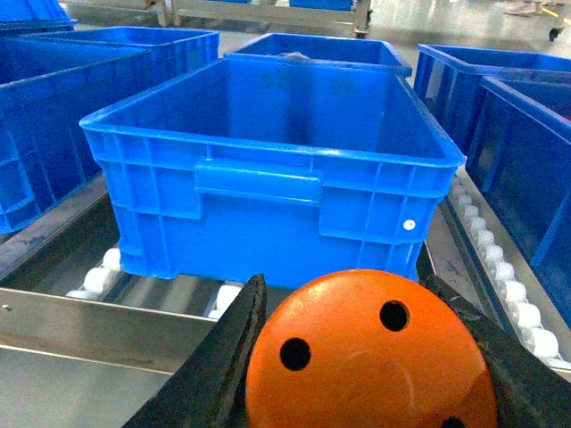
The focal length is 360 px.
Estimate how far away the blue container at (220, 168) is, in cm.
30.2
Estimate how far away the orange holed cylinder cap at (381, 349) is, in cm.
6.9
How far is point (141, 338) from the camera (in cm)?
33.6
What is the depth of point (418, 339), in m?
0.067
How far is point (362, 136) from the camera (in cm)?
68.5
